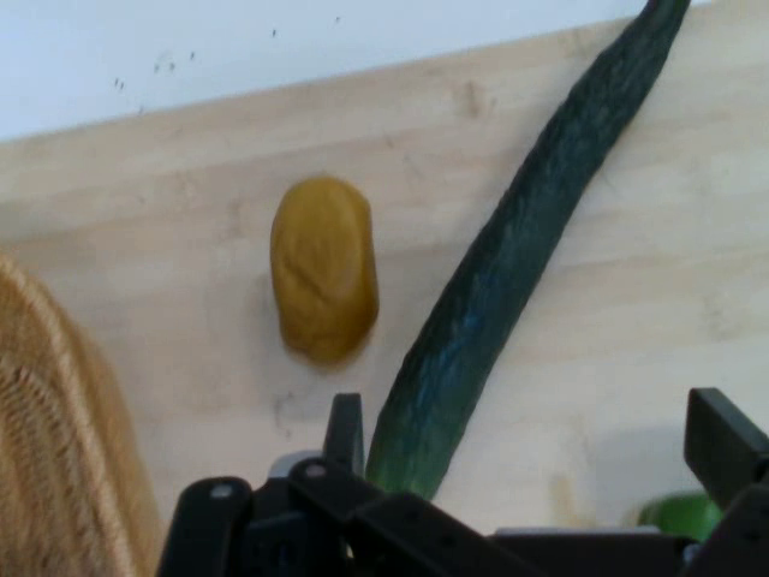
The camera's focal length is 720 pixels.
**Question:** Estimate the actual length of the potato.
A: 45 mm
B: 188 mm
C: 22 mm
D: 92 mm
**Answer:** D

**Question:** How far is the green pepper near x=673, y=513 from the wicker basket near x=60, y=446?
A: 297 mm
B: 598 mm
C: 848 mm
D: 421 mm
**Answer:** A

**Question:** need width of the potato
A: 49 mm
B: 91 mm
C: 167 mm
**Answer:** A

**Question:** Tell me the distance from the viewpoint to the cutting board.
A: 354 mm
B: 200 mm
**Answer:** A

